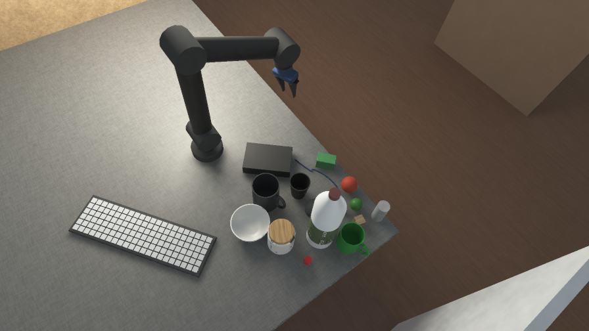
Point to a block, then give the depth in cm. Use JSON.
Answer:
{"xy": [326, 161], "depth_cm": 124.1}

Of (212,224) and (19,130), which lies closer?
(212,224)

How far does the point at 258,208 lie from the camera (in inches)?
45.03

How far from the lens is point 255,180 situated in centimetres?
113.0

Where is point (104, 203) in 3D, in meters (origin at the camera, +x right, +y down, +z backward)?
(-0.608, 0.123, -1.142)

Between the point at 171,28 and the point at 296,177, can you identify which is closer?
the point at 171,28

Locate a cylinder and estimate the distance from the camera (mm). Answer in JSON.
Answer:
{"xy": [380, 211], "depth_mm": 1117}

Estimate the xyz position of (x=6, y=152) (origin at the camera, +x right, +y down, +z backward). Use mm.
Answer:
(-992, -44, -1233)

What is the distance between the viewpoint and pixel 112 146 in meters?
1.27

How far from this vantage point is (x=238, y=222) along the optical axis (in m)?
1.14

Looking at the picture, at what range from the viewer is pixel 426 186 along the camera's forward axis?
1.99 meters

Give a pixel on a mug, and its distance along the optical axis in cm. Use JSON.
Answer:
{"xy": [352, 237], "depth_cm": 114.9}

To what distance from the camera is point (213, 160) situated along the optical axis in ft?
4.12

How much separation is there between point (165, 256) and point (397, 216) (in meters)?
1.24

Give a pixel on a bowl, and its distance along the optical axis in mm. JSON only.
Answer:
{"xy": [250, 222], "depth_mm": 1153}

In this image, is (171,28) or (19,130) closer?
(171,28)

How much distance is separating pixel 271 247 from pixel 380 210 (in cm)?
35.5

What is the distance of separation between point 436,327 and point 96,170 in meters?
1.17

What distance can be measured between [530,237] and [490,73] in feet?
3.59

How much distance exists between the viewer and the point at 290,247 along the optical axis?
1.08 meters

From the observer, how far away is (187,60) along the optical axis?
2.855 ft
